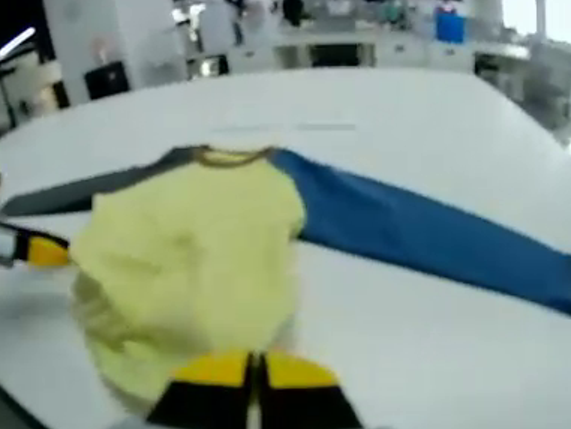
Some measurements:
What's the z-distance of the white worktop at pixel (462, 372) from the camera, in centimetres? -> The white worktop at pixel (462, 372) sits about 17.9 cm away.
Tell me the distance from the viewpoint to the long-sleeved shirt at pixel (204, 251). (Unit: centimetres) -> That's 27.1 cm.
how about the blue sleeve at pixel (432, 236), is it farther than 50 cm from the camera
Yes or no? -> No
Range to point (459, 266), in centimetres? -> Around 26.0 cm.
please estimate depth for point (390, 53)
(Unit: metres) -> Depth: 2.082 m.
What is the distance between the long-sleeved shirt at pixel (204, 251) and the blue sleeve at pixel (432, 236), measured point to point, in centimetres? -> 22.4 cm
